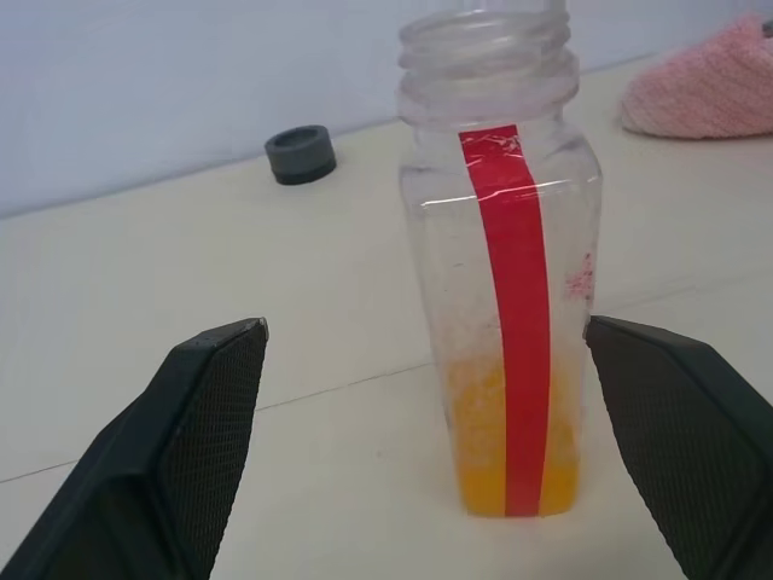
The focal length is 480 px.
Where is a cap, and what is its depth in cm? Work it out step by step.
Position in the image: (302, 156)
Edge pixels: (270, 163), (331, 147)
Size in pixels = √((331 - 270)² + (163 - 147)²) = 63 px
Real size ≈ 6.1 cm
Distance from the camera = focal length · real size / size in pixels = 480 · 6.1 / 63 = 46.5 cm
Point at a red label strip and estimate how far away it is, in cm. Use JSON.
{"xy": [503, 181], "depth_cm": 10.2}
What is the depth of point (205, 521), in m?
0.069
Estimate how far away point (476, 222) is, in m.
0.105
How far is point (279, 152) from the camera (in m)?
0.448
